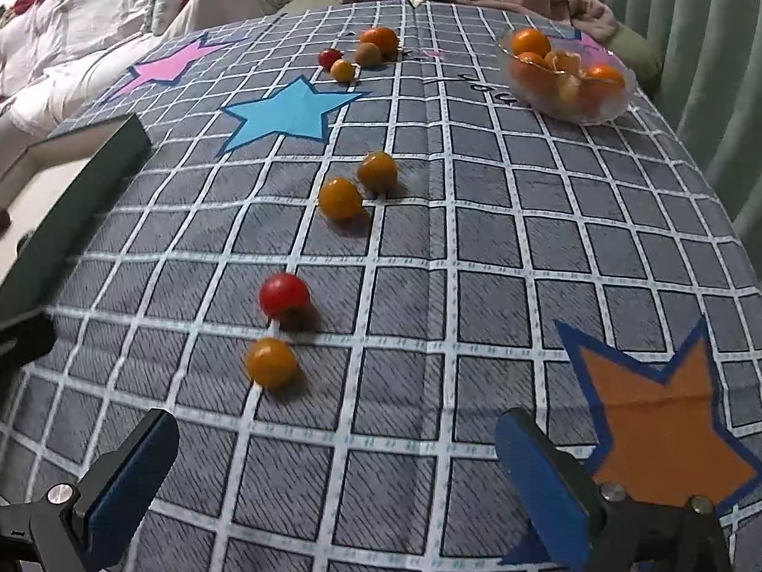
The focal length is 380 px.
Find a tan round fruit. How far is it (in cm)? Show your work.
Location: (376, 172)
Endpoints: (365, 158), (394, 187)
Apparent size = sqrt((394 - 365)^2 + (187 - 158)^2) = 41 px
True size: about 2.3 cm
Distance = focal length * true size / apparent size = 380 * 2.3 / 41 = 21.3 cm
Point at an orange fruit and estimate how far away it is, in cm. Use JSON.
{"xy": [526, 39], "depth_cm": 23.1}
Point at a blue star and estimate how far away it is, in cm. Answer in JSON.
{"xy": [295, 111], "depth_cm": 27.5}
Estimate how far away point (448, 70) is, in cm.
29.1
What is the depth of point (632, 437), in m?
0.11
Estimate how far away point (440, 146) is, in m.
0.22
